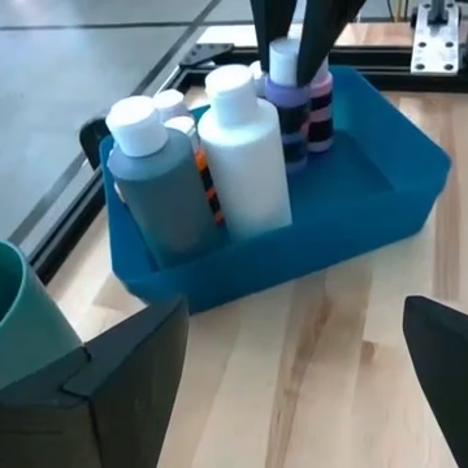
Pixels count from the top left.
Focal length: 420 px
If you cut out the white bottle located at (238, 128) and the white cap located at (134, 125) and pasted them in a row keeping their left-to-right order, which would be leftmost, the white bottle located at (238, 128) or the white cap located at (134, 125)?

the white cap

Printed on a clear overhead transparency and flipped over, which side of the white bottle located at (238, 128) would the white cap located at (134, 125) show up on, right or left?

right

